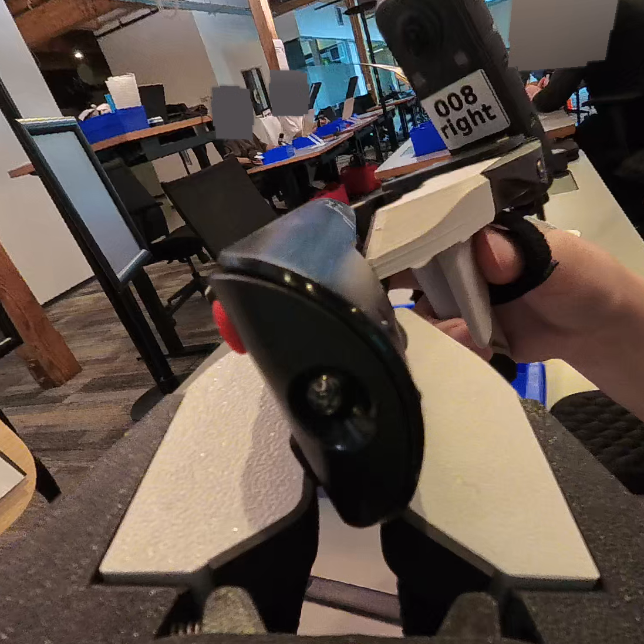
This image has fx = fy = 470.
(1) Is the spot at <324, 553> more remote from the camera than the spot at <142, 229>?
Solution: No
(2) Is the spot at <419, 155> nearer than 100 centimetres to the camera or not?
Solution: No
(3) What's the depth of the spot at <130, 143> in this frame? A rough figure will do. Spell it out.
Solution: Two hundred thirty-seven centimetres
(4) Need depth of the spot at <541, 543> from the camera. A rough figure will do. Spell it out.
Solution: Six centimetres
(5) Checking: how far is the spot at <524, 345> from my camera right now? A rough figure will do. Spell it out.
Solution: Twenty-five centimetres
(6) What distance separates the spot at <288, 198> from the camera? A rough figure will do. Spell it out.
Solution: Four hundred sixty-two centimetres
